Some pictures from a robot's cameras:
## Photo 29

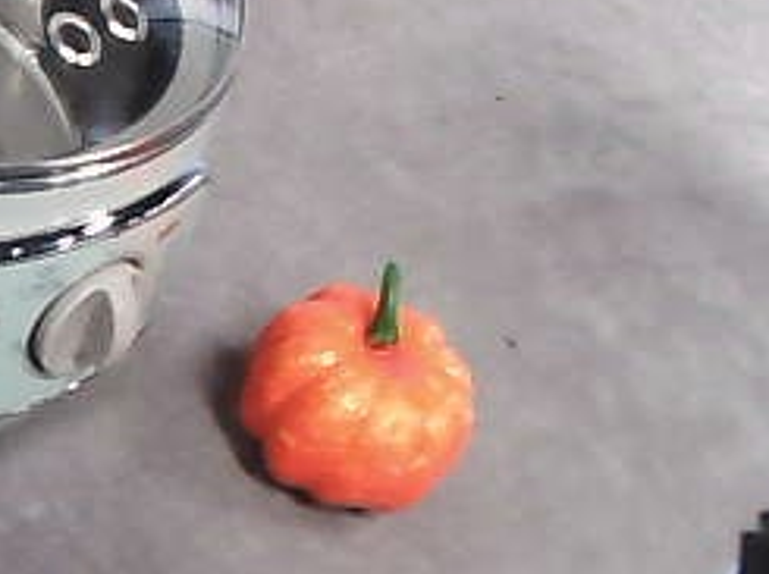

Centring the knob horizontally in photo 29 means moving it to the right.
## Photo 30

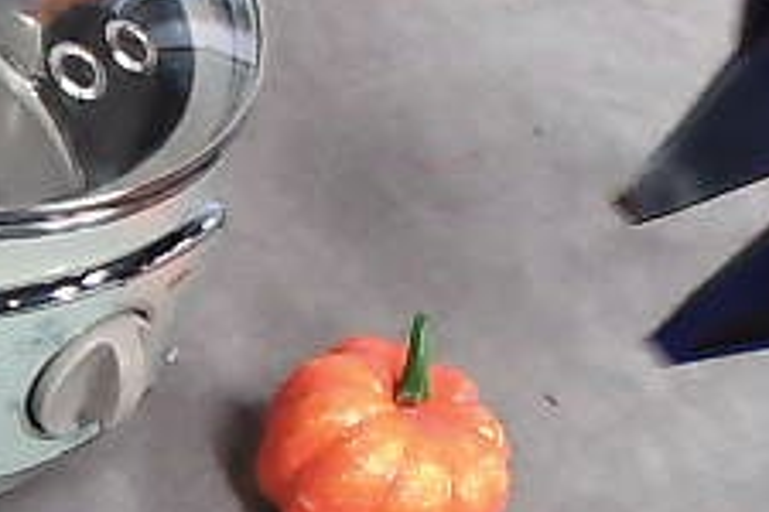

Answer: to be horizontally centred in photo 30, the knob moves right.
